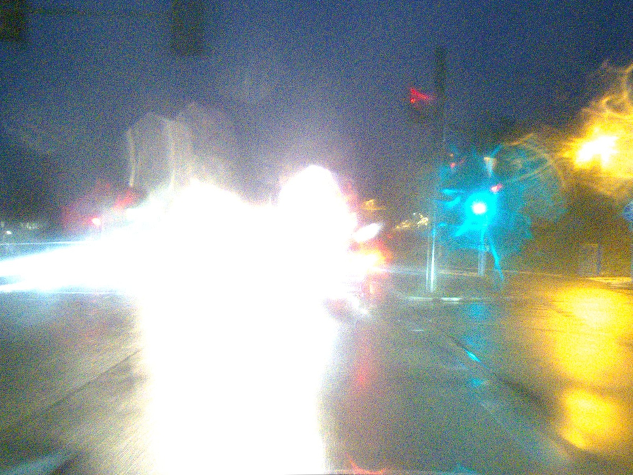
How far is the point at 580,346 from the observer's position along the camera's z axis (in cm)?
879

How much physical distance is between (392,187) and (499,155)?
4081cm

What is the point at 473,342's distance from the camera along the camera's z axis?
907 centimetres

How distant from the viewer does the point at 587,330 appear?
1041 centimetres

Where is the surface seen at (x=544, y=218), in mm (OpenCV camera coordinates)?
(13650, -1102, 37756)

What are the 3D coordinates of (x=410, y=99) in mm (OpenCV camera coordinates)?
(3241, -4485, 21782)

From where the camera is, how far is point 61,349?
8.36 meters

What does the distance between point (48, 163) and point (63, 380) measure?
30.4 meters

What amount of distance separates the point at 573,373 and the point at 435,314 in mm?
5117

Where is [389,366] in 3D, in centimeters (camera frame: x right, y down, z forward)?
(86, 144, 749)

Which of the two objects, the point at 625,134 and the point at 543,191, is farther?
the point at 543,191

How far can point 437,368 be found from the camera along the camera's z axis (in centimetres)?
738

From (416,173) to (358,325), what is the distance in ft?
21.1

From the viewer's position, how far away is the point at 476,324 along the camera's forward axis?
11.0 metres

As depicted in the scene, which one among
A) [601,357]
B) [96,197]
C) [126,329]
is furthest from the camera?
[96,197]

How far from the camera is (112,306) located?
13204mm

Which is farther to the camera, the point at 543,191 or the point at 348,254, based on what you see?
the point at 543,191

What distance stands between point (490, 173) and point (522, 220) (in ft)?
56.9

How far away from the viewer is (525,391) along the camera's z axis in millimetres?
6427

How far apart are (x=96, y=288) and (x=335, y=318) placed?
8076mm

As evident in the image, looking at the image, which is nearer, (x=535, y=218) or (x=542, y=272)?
(x=542, y=272)

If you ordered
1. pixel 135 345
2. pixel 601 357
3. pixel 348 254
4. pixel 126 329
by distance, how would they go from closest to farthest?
pixel 601 357
pixel 135 345
pixel 126 329
pixel 348 254

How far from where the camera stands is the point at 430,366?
291 inches
